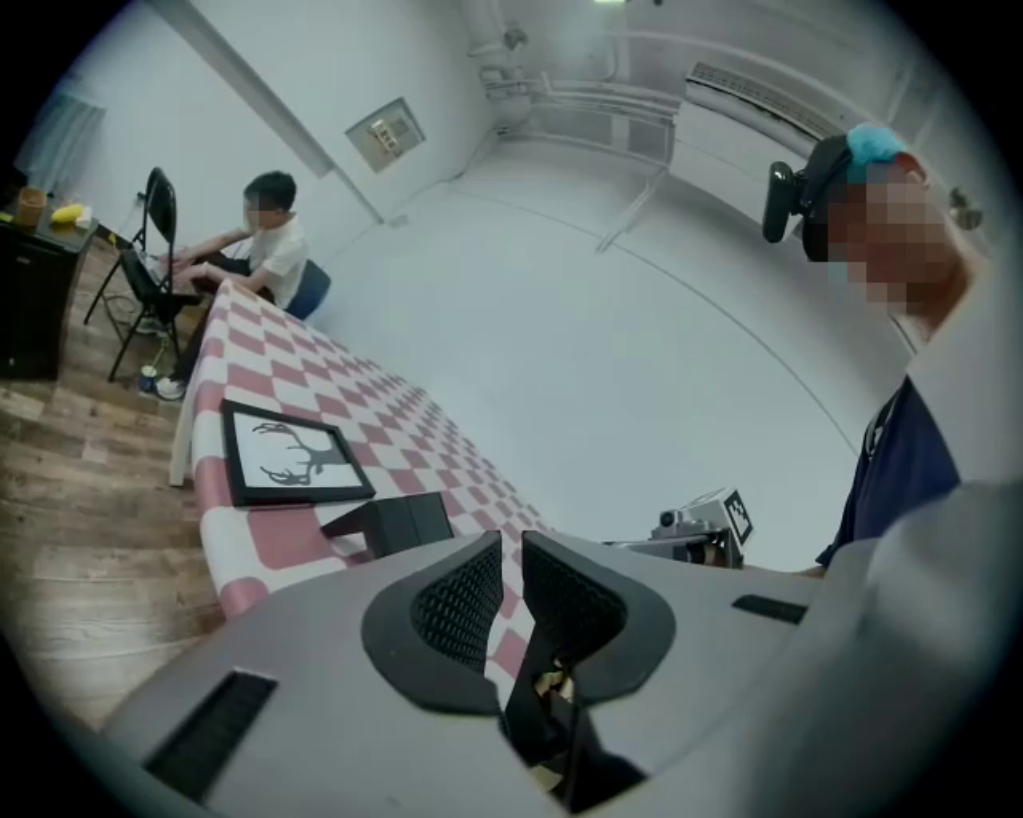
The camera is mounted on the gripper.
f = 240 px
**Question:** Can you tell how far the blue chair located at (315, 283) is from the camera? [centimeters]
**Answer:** around 123.3 centimeters

